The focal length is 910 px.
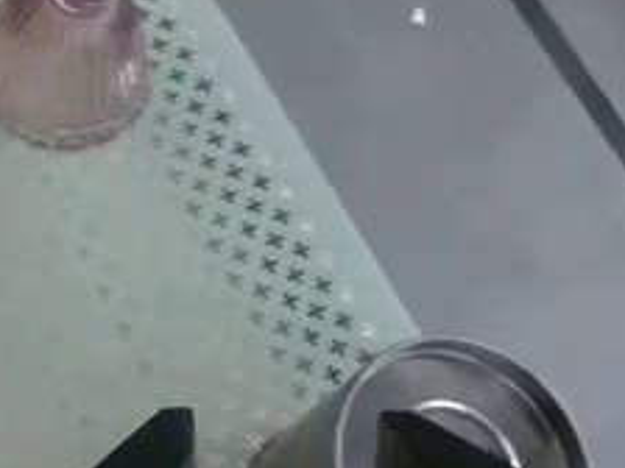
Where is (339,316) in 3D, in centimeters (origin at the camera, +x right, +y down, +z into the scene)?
(0.9, 3.2, 34.5)

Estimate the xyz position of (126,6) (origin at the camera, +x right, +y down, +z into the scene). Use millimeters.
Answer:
(-66, -80, 319)

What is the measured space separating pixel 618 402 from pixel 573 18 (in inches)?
34.38

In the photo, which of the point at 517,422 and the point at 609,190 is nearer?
the point at 517,422

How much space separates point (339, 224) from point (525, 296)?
1.376 metres

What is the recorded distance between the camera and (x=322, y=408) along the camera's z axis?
255mm

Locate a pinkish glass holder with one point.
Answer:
(65, 37)

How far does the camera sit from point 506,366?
25.7 centimetres

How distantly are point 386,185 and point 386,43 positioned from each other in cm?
32.6

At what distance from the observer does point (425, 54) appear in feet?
6.091

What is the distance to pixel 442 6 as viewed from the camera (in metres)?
1.933

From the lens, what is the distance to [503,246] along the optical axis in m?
1.712

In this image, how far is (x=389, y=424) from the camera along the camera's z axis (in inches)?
4.05

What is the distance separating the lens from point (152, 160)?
346mm

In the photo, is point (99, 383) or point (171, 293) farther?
point (171, 293)

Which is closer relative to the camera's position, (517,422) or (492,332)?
(517,422)

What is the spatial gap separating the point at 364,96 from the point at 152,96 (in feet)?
4.649

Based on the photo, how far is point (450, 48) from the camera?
1.890 meters
